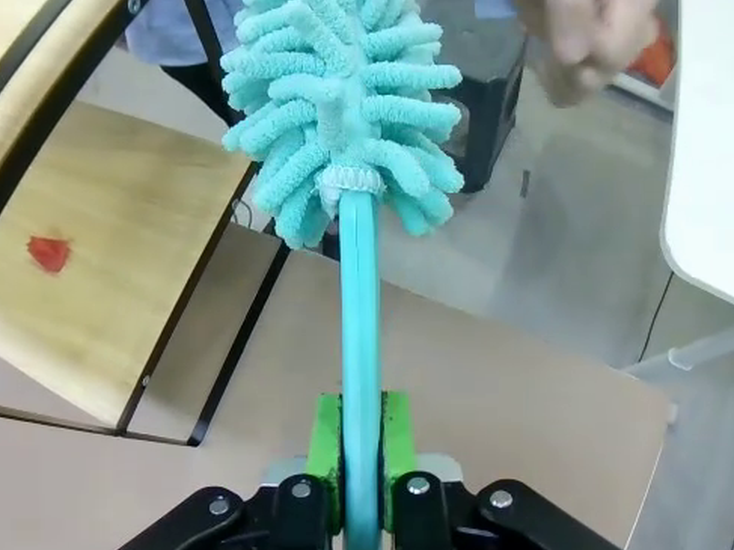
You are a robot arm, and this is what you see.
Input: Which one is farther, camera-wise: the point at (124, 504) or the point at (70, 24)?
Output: the point at (124, 504)
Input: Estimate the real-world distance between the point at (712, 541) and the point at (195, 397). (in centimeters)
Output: 139.5cm
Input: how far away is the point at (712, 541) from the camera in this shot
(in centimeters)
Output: 111.8cm
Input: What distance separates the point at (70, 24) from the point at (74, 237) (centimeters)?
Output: 20.5cm
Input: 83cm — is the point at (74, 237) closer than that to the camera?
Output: yes
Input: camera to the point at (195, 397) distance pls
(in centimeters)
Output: 45.8cm
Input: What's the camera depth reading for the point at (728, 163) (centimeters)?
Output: 54.0cm
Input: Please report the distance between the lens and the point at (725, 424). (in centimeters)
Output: 122.1cm
